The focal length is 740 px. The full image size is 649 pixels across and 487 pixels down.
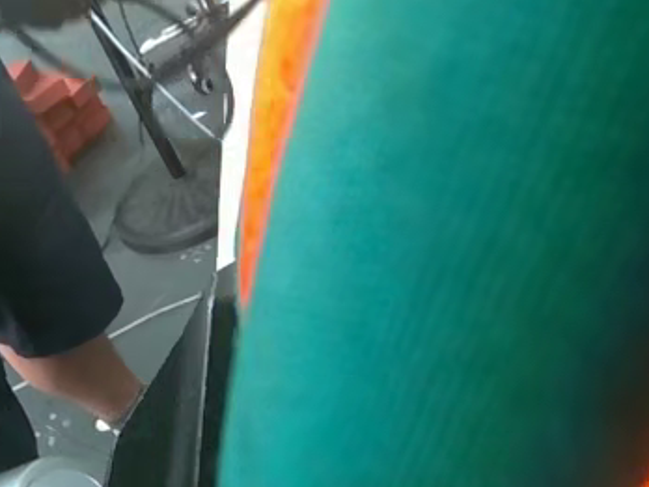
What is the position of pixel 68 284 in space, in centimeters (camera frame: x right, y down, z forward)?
(-28.1, 4.5, 78.7)

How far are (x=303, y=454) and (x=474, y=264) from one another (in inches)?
0.84

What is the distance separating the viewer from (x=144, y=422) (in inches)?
2.87

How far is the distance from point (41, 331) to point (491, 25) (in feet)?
2.67

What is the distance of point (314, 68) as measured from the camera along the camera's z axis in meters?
0.06

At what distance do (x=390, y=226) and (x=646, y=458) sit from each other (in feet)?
0.10

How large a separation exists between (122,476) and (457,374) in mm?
33

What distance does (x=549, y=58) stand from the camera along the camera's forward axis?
0.187ft

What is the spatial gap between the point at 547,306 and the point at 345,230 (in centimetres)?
1.7

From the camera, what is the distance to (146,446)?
0.231ft

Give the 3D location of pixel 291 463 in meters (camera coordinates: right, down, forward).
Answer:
(-0.003, 0.019, 0.063)

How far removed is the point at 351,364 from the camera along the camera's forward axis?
6.2cm

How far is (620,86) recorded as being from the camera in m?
0.06

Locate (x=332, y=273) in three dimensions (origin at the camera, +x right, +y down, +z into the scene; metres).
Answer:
(0.001, 0.003, 0.063)

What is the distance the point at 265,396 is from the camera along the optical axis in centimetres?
6.6

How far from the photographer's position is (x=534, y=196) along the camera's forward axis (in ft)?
0.19

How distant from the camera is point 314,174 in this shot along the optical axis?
0.06 metres

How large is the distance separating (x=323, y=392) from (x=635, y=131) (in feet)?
0.11
